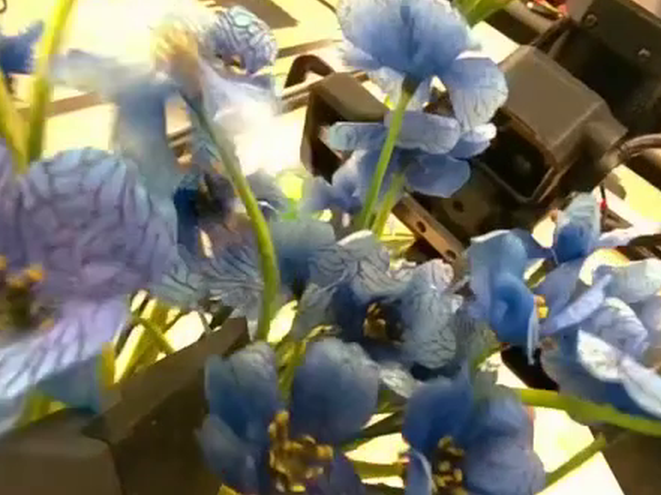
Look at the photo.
If your eyes travel up the frame, which of the blue blossom @ (21,254) or the blue flower stem @ (633,422) is the final one they meet?
the blue blossom

With the camera turned upside down around its lens axis, which side of the blue flower stem @ (633,422) would the blue blossom @ (21,254) be on, left or right?
right

To get the blue flower stem @ (633,422) out of the picture by the longest sideways route, do I slide it right or left?
left

Is the blue blossom @ (21,254) lost if only the left half of the frame is kept?
no

